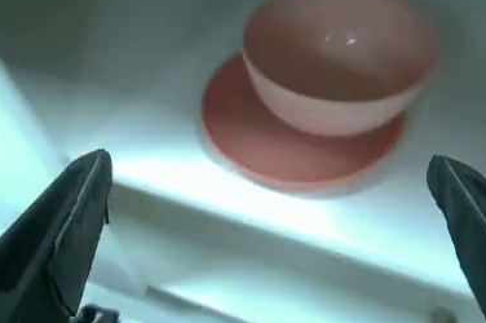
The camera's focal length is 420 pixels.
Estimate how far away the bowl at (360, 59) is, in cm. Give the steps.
Actual size ≈ 14.2 cm
Opposite edges: (244, 59), (434, 59)
Size in the image = 434 - 244 = 190 px
Depth = focal length * actual size / size in the image = 420 * 14.2 / 190 = 31.4 cm
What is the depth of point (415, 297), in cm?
54.6
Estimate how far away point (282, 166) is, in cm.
31.9
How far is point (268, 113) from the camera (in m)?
0.35
